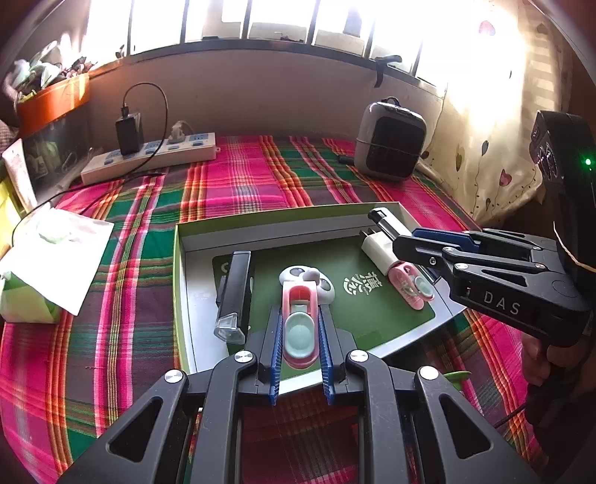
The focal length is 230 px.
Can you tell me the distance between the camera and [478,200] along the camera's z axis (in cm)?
44.4

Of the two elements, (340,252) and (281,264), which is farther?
(340,252)

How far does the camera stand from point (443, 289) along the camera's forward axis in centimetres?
20.5

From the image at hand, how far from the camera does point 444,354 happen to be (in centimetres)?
16.2

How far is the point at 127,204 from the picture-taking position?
0.236m

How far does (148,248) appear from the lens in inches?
7.58

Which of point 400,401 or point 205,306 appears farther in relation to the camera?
point 205,306

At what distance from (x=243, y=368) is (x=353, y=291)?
0.473 ft

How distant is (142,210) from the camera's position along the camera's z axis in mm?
231

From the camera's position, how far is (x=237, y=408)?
0.181 feet

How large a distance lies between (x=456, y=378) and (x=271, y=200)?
0.867 ft

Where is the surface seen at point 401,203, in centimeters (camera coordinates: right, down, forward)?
(16.3, -7.8, 32.8)

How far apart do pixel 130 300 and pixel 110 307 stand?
0.077 ft

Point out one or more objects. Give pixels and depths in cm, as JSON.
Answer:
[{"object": "green shallow box", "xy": [283, 219], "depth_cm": 21.1}, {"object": "mint button", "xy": [299, 327], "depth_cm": 10.4}, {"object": "black flashlight", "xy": [235, 294], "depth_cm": 14.9}, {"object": "white charger plug", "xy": [378, 251], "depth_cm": 21.2}]

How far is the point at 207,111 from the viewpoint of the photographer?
1.337 feet

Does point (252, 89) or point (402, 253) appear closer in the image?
point (402, 253)

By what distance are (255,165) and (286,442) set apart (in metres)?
0.348

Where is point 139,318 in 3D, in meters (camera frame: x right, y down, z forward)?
(-0.127, 0.052, 0.147)
